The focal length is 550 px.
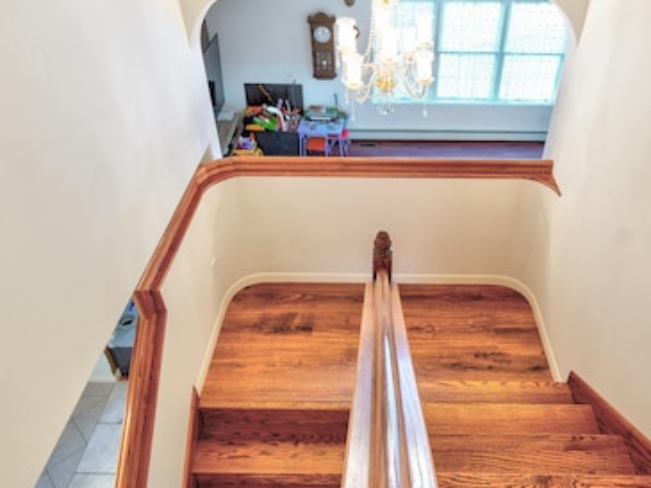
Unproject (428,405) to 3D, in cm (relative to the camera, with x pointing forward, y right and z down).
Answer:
(236, 45, 69)

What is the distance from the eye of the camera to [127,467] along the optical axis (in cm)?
217

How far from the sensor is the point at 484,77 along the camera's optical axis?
6778 mm

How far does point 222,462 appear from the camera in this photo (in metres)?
2.96

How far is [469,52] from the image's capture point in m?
6.60

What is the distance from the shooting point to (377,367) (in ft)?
4.95

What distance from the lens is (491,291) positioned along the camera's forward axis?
13.0 feet

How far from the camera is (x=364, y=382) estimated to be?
1.54 meters

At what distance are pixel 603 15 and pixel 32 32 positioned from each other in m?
2.19

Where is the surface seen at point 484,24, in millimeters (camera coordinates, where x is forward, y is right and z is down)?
(6390, 1938, -2678)

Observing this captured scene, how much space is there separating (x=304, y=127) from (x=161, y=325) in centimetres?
454

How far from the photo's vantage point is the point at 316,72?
6.74m

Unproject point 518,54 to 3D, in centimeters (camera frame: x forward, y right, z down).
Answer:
(655, 242, -238)

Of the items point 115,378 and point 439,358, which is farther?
point 115,378

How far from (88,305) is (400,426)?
116 centimetres

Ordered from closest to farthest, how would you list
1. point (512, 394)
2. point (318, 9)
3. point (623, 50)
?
point (623, 50), point (512, 394), point (318, 9)

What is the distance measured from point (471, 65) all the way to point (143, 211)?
5.54 metres

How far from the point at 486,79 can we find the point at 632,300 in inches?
215

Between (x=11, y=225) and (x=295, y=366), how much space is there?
2.18m

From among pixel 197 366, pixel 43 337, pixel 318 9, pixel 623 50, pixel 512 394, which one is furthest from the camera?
pixel 318 9

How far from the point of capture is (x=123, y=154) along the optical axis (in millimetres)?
2078

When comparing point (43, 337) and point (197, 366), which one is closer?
point (43, 337)

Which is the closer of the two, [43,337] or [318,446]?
[43,337]
